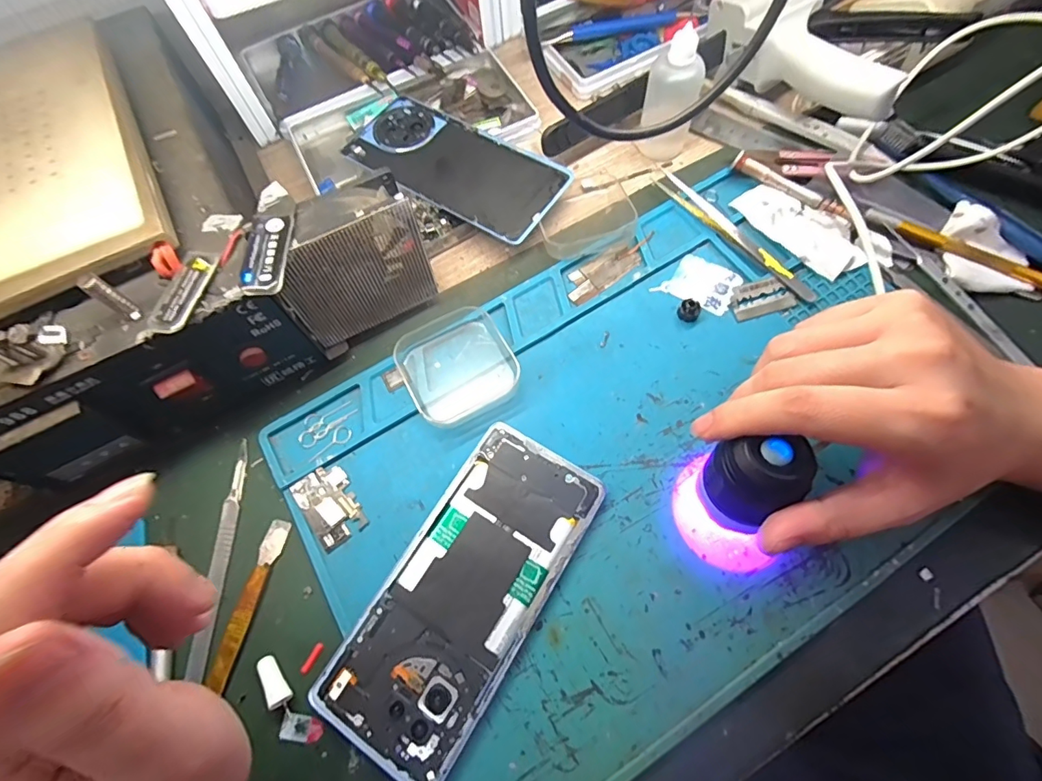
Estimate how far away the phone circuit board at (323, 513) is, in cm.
26.8
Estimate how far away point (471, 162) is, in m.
0.341
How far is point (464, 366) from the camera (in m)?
0.281
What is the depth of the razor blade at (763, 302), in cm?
30.3
